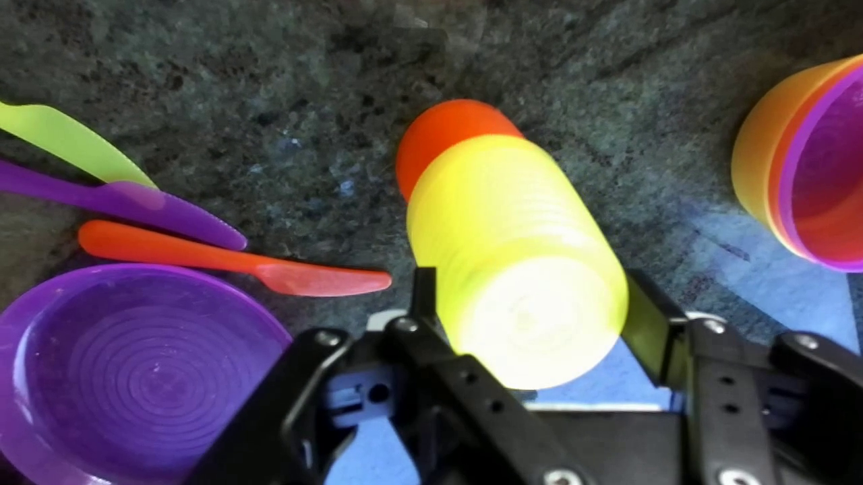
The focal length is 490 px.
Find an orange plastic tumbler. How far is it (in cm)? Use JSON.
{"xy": [434, 131], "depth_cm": 24.5}
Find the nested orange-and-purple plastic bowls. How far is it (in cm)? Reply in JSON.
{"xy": [754, 155], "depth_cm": 28.0}
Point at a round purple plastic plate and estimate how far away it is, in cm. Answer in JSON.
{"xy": [162, 377], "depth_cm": 30.9}
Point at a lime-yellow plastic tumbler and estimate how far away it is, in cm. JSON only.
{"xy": [506, 215], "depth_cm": 15.4}
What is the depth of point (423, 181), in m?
0.199
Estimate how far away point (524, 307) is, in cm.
14.3
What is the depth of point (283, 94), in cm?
26.4
